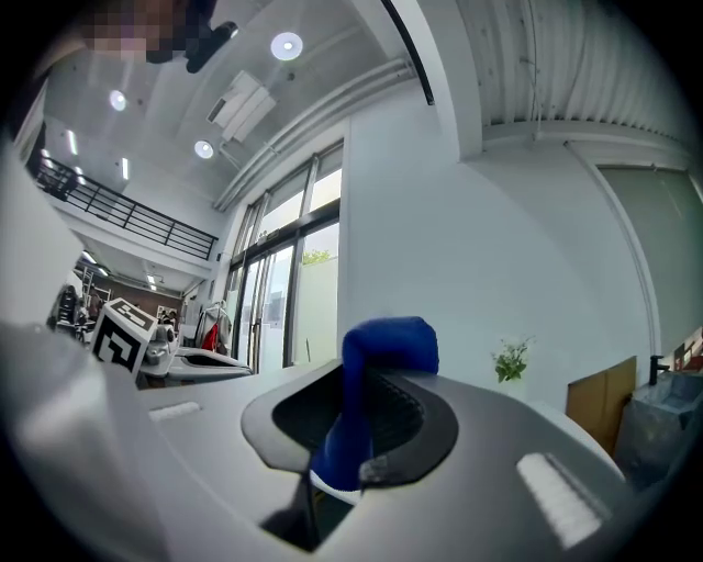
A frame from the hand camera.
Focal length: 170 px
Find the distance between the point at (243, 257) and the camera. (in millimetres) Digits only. 3191
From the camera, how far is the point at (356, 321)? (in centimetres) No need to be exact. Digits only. 117
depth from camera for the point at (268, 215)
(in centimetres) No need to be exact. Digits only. 340
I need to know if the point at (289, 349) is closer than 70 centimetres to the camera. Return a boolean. false
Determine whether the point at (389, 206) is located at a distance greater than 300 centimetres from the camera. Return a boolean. false
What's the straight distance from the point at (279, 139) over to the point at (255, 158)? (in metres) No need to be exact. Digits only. 0.77
